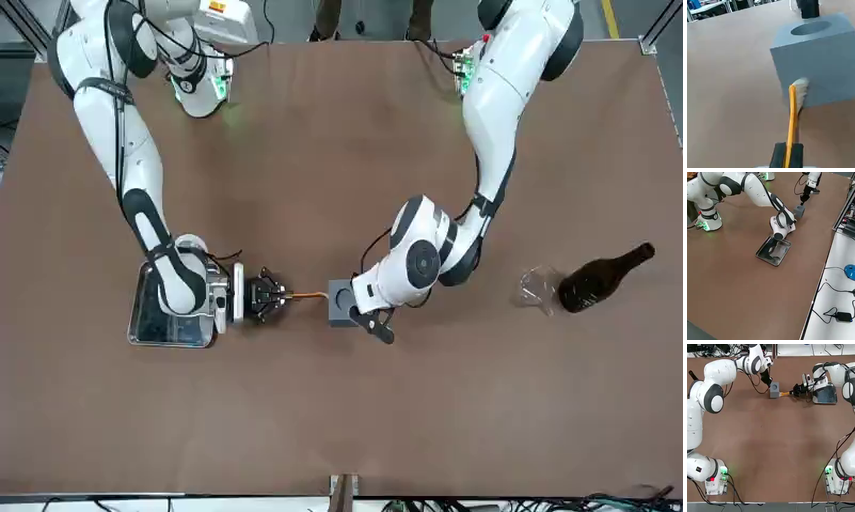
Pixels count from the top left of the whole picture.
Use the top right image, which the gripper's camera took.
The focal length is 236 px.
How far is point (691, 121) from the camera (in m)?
0.308
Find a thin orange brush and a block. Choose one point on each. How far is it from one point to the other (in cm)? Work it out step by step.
Thin orange brush: at (791, 119), depth ≈ 16.2 cm
Block: at (818, 58), depth ≈ 24.5 cm
Gap across the image ≈ 5.3 cm
Depth gap = 24.5 − 16.2 = 8.3 cm
Distance = √(gap across the image² + depth gap²) = √(5.3² + 8.3²) = 9.8 cm
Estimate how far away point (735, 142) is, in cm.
24.7
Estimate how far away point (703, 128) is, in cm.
28.6
